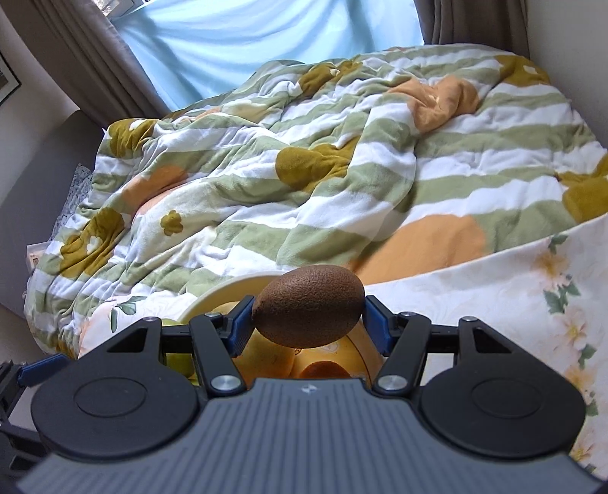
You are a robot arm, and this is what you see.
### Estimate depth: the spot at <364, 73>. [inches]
27.7 in

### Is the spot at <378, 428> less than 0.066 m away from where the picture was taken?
yes

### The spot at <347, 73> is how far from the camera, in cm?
74.7 cm

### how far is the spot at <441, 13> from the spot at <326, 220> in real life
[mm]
947 mm

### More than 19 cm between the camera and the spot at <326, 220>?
yes

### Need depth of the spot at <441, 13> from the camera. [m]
0.699 m

